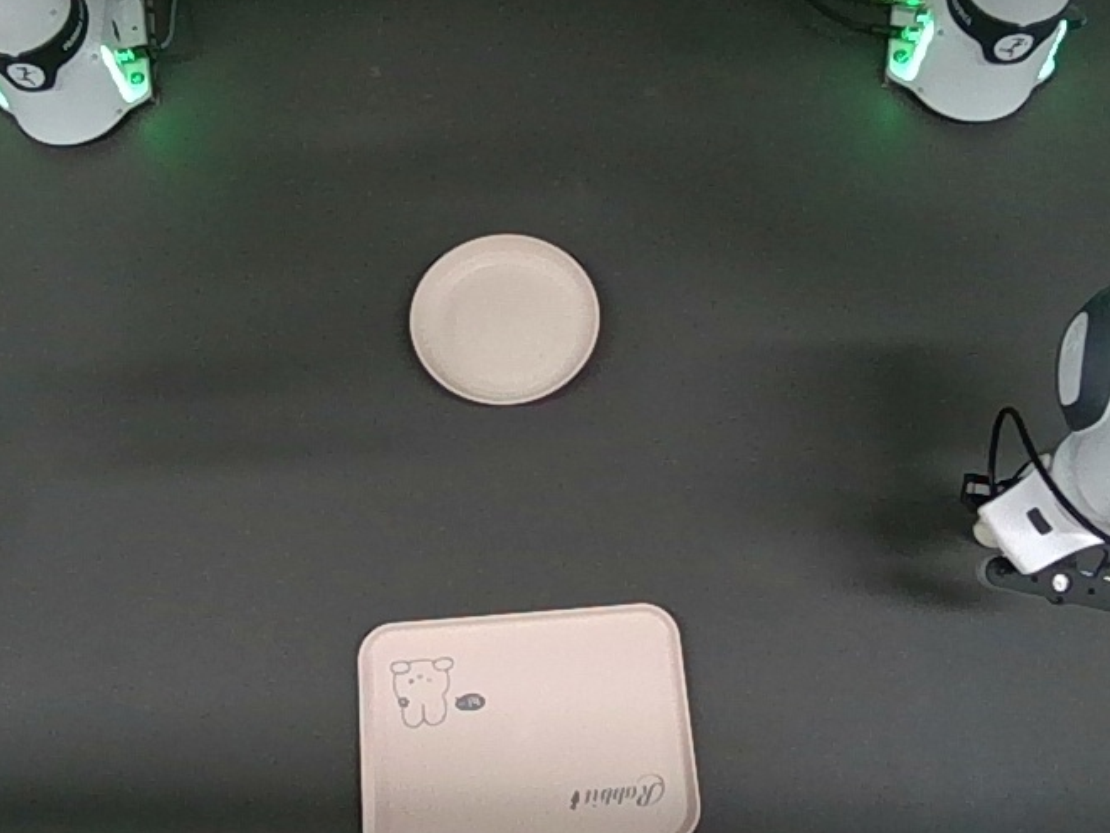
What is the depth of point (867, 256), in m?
1.171
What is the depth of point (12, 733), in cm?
103.4
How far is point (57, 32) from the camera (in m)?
1.143
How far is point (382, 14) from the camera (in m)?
1.307
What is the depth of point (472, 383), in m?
1.137
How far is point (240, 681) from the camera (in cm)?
104.6
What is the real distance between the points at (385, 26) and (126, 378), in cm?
51.7
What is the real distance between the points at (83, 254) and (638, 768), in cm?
80.9
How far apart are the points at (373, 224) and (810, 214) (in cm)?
47.9
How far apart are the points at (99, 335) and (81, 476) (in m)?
0.161
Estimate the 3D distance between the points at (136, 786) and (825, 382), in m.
0.779
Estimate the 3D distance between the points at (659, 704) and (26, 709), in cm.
59.9
